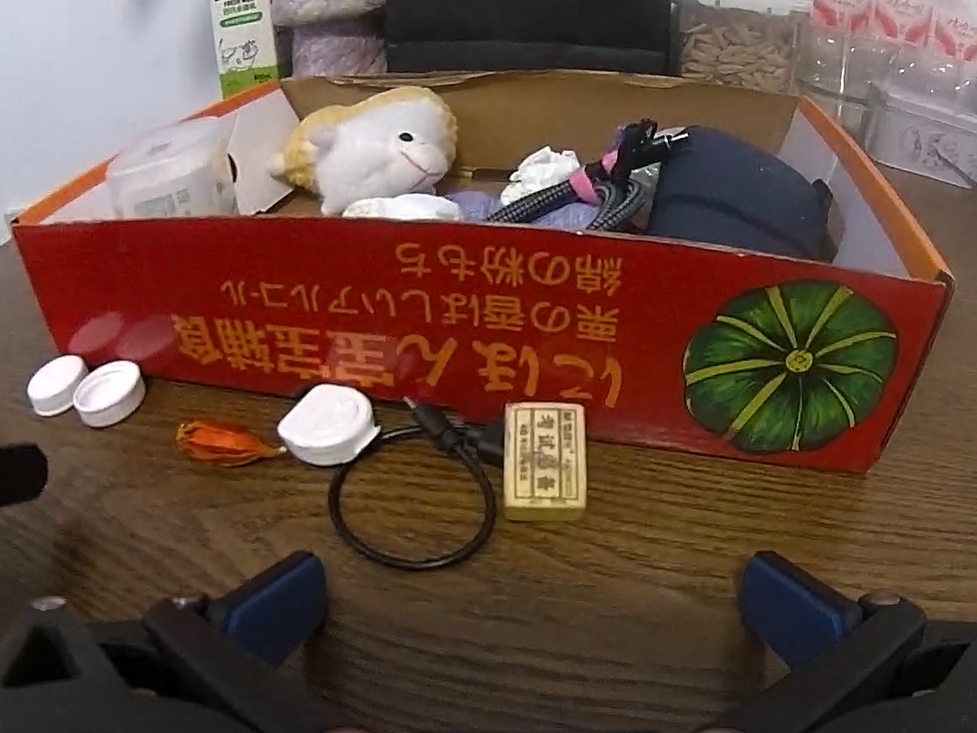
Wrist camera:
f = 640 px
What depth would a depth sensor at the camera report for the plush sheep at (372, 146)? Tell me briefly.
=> From the lens, the plush sheep at (372, 146) is about 10.5 inches away.
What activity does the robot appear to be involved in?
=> It seems to be tidying small items on a table, perhaps by putting them into the box.
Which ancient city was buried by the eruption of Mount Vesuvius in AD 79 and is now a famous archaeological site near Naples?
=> The city was Pompeii.
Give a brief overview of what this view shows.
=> A low cardboard carton with upside-down printing sits on a wooden table, holding a stuffed toy, a clear plastic container, a braided cable and a dark blue item. Several little objects lie in front of it, including bottle caps and a black cord. Two gripper fingers reach in from the bottom edge.
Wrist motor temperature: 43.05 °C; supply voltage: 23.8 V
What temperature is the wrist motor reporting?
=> The wrist motor is reporting 43.05 °C.
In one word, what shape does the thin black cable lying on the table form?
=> Loop
